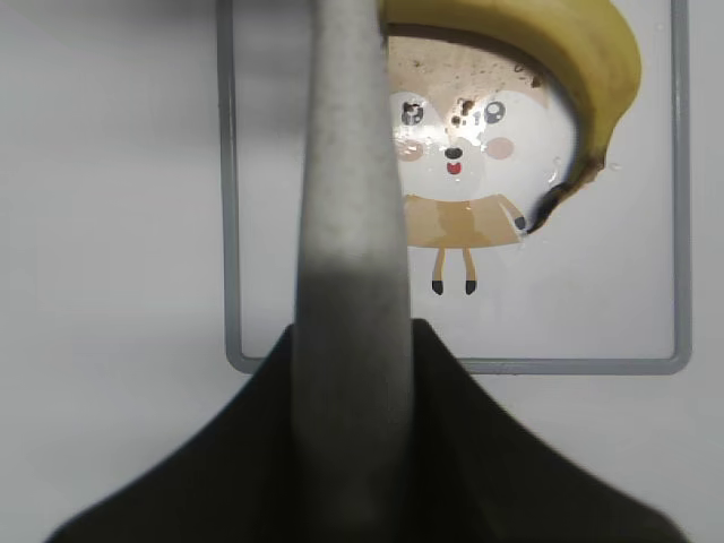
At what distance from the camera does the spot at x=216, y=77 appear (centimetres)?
27.7

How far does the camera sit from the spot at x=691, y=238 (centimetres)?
26.6

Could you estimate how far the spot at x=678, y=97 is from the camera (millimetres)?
262

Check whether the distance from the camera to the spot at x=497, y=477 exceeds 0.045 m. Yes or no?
yes

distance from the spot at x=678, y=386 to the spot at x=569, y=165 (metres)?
0.120

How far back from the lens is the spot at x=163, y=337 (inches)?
11.2

